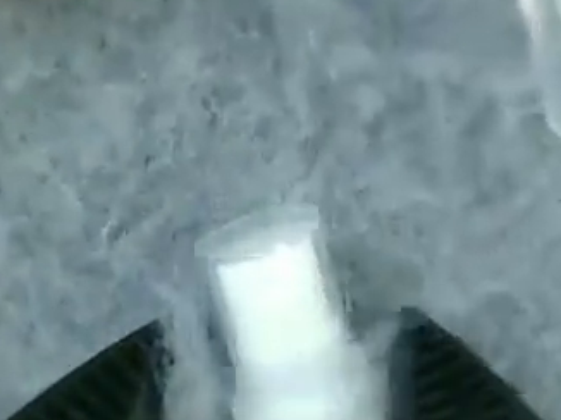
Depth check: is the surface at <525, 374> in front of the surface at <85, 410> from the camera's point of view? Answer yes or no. No
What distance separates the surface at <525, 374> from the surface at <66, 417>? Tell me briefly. 7.3 centimetres
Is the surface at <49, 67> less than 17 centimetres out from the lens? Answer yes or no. Yes
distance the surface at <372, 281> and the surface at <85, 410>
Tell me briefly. Around 4.8 centimetres.
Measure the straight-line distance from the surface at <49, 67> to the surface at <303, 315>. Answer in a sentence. It comes to 5.1 centimetres.
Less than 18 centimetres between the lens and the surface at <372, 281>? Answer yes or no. Yes
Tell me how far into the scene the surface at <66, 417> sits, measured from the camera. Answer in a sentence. It's 10.3 centimetres away.
